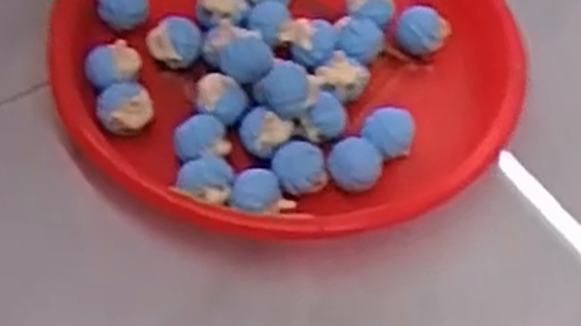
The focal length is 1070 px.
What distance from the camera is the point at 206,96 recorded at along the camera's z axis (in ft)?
1.848

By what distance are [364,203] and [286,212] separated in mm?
39

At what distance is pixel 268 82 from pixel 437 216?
0.112 m

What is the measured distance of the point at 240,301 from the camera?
511 millimetres

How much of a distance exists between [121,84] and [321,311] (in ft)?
0.515

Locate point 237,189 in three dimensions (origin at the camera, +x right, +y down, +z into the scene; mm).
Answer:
(-26, 13, 528)

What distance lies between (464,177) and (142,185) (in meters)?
0.162

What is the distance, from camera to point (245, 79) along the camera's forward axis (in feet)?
1.847

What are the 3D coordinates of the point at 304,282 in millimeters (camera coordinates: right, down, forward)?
(7, 57, 511)

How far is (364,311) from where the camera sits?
0.504 meters

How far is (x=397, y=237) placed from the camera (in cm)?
51.5

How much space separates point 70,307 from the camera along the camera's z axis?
549mm

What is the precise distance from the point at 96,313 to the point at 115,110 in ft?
0.336

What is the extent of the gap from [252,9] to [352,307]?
0.185 m

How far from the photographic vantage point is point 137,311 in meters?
0.533

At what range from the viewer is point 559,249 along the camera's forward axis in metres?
0.522

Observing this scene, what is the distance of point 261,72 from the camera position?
1.845 feet

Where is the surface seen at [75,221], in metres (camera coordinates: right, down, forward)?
(-0.109, 0.029, 0.547)

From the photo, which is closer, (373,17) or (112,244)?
(112,244)

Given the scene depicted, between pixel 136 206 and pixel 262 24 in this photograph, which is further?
pixel 262 24

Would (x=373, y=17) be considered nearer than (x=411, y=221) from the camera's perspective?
No
